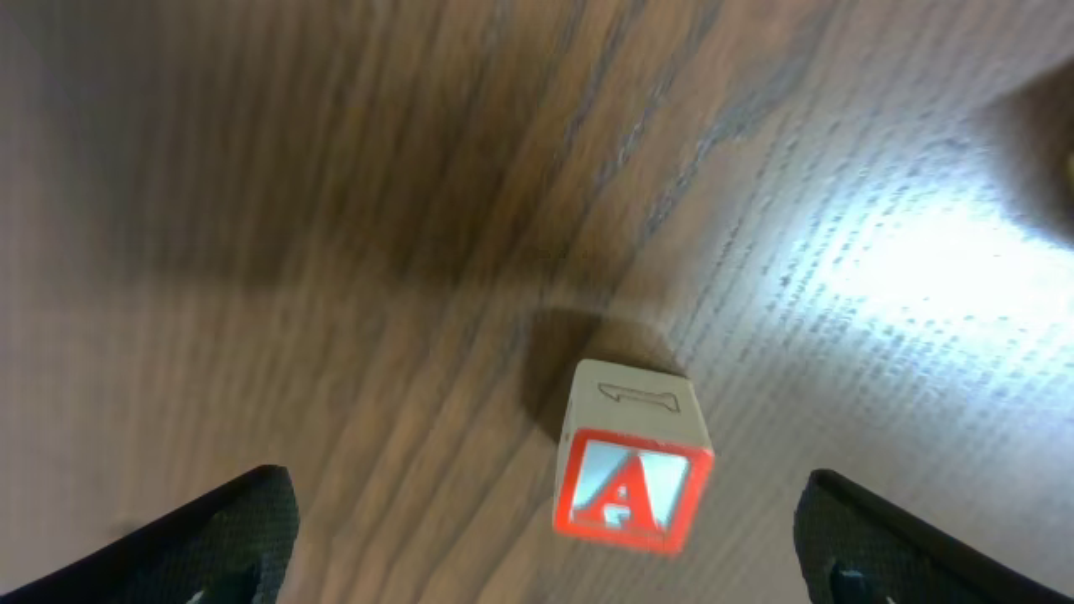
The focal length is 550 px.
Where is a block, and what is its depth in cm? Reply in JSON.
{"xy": [635, 445], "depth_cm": 11.2}
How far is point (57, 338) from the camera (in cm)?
15.1
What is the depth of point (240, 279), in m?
0.139
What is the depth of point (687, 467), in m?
0.113
